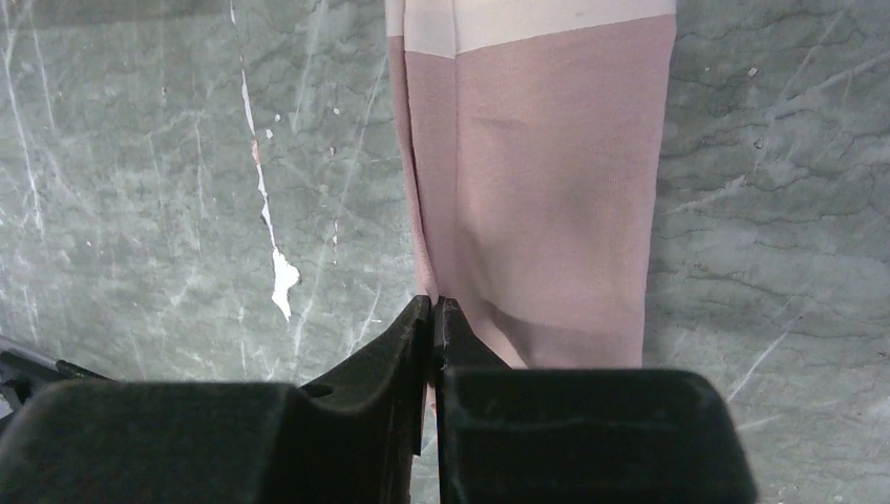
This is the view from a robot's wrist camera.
Question: Along the approach axis only, how far from the fingertips to the cloth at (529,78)?
Answer: 0.043 m.

Question: Left or right: where is the cloth relative to the jaws?
Answer: Right, no doubt.

